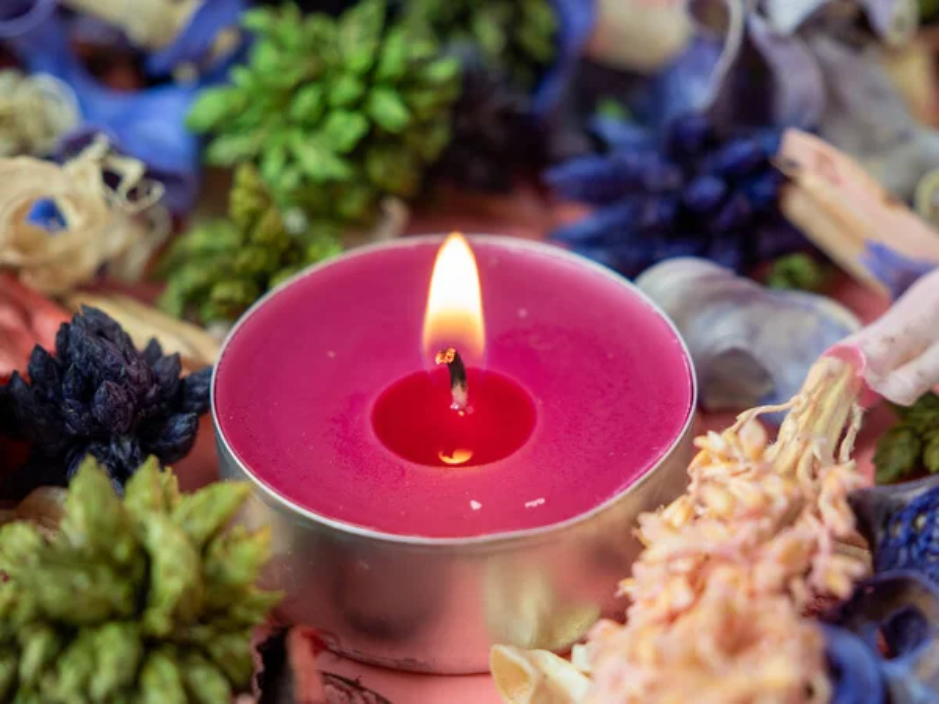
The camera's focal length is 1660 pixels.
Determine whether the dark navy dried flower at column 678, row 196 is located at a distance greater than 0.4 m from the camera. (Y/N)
N

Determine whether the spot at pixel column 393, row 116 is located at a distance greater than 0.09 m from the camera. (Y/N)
Y

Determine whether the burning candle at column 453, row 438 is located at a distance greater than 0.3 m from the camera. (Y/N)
N

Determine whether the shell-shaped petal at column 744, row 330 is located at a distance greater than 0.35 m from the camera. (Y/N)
N

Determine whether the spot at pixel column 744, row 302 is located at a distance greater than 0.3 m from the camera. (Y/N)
N

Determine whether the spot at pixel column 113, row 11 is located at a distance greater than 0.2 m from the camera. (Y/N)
N

